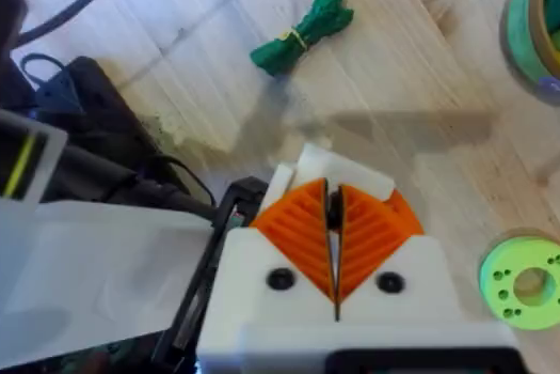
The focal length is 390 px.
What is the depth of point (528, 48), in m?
0.292
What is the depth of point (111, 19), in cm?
37.8
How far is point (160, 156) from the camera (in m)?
0.385
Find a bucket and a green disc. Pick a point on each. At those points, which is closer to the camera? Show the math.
Bucket: at (530, 47), depth ≈ 28.6 cm
Green disc: at (532, 310), depth ≈ 36.6 cm
Comparison: 28.6 < 36.6
Closer to the camera: bucket
